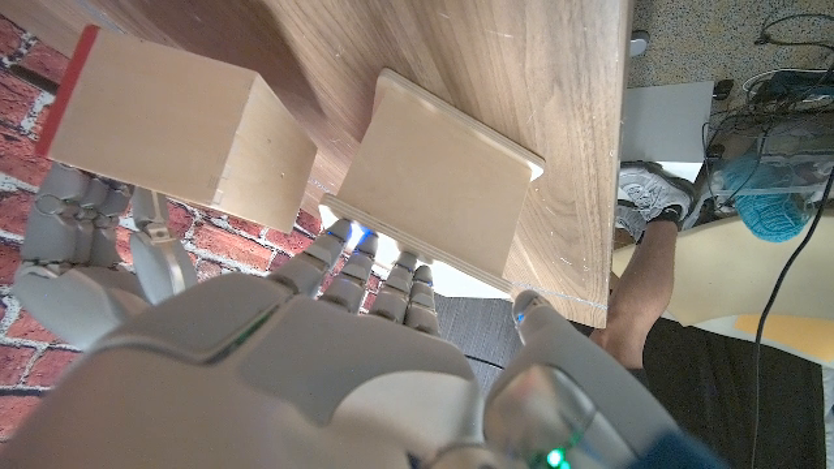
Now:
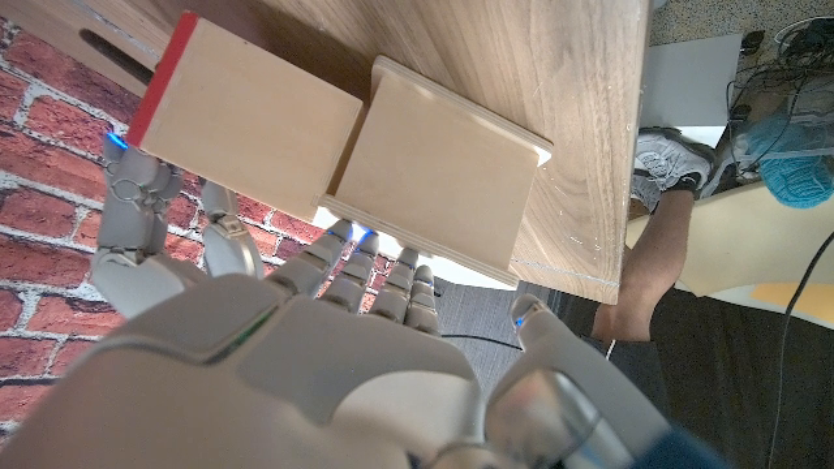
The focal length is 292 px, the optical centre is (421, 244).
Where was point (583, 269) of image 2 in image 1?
[572, 290]
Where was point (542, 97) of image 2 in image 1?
[535, 123]
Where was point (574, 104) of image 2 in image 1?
[563, 131]
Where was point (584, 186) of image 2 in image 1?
[573, 208]
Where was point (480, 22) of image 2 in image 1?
[481, 56]
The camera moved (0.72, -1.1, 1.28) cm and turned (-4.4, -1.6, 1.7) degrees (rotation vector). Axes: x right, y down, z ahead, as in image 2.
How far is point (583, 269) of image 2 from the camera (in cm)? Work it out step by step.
In image 1: (572, 290)
Lens distortion: small
Corrected for the turn = (572, 290) rotated by (4.4, 1.6, -1.7) degrees = (582, 263)
Parallax in y = 263 − 269 = -6 px, too small to triangulate
Depth by eye ≈ 53.1 cm
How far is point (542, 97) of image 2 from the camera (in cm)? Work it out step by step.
In image 1: (535, 123)
Lens distortion: small, but non-square pixels can throw off triangulation
Depth by eye ≈ 19.4 cm
